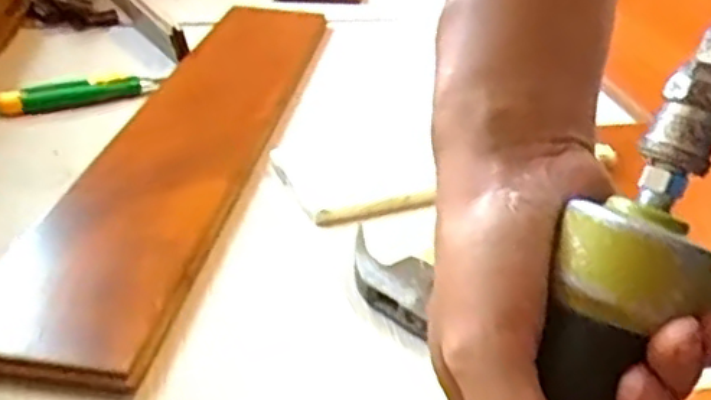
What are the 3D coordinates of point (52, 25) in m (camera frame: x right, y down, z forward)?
(-0.364, -0.210, 1.012)

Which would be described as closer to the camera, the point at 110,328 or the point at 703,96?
the point at 703,96

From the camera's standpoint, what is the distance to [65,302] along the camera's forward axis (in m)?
0.521

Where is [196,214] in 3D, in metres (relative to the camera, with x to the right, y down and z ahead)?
(-0.120, 0.011, 0.632)

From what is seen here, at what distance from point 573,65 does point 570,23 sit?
1.7cm

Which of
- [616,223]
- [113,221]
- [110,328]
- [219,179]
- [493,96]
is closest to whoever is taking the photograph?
[616,223]

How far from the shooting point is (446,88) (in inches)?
12.28

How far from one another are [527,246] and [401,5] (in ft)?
4.441

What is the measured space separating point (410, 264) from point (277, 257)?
1.048ft

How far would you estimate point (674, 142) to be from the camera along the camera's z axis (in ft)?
0.911

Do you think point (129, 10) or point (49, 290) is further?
point (129, 10)

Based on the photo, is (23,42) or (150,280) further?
(23,42)

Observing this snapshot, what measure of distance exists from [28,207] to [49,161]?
49mm

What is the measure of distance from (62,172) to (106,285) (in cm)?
30.0

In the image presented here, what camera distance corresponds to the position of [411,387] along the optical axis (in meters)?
0.984

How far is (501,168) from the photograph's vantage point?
0.290m

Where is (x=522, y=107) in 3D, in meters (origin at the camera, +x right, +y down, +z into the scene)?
(0.061, -0.033, 0.306)

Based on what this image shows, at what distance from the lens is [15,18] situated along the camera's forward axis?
38.65 inches

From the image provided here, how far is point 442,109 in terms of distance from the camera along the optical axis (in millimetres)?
310

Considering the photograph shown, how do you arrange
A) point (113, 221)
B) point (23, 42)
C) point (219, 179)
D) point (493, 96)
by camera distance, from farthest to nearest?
point (23, 42) > point (219, 179) > point (113, 221) > point (493, 96)

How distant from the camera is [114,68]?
3.089 ft

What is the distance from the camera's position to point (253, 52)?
92.1 centimetres
